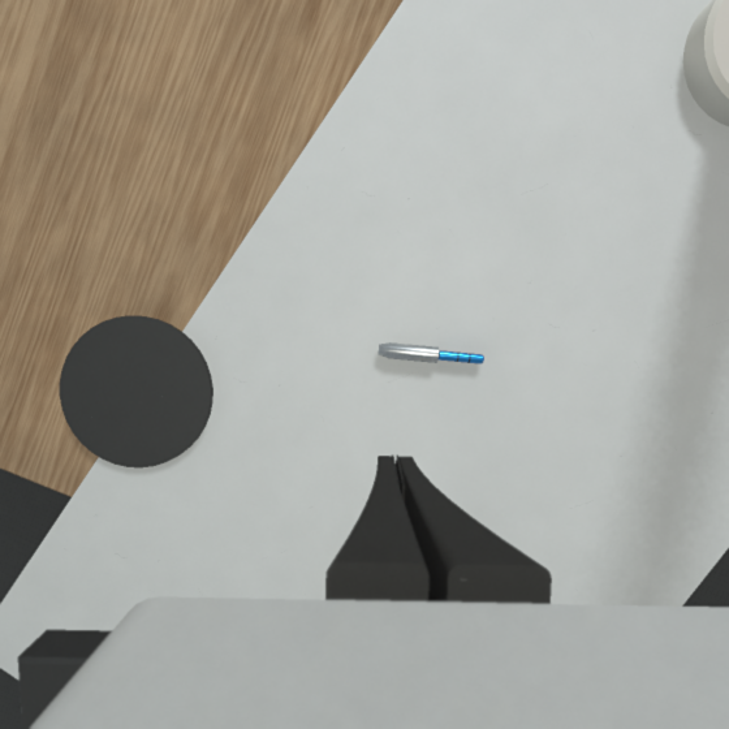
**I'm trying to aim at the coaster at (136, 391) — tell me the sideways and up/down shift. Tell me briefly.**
Needs 166 mm to the left and 9 mm up to point at the coaster at (136, 391).

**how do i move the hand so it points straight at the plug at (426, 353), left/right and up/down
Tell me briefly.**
27 mm to the right and 35 mm up, then it's aligned.

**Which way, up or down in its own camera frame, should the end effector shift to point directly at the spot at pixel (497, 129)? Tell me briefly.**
Up, as the camera sees it.

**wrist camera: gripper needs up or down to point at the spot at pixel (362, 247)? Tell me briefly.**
Shift up.

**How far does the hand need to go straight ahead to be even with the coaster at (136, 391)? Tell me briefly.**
126 mm more.

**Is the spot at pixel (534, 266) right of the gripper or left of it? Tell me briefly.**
It's right for the spot at pixel (534, 266).

